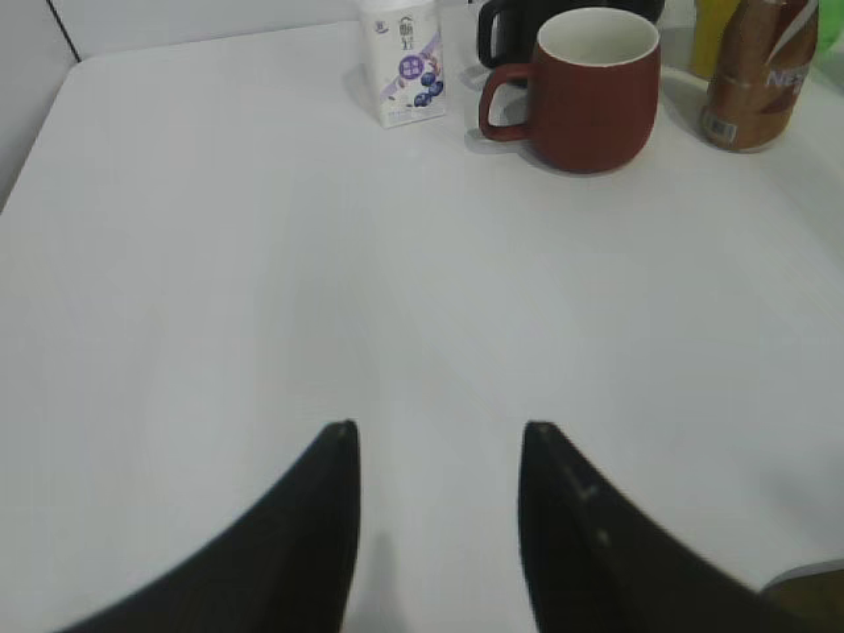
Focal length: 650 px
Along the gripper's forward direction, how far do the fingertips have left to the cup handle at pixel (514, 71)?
363 mm

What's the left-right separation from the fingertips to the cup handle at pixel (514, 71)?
right 57 mm

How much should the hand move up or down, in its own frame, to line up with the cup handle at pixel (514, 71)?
up 59 mm

